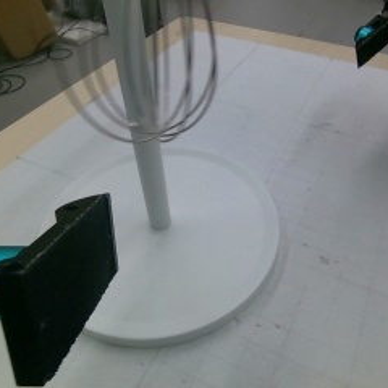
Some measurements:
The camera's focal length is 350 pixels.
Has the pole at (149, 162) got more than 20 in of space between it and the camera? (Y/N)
N.
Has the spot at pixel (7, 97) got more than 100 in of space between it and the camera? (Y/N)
N.
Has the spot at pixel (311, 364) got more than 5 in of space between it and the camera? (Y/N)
Y.
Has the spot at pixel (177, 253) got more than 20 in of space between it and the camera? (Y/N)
N.
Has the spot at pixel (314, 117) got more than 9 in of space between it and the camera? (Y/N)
Y.
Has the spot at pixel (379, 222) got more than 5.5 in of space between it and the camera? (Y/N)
Y.
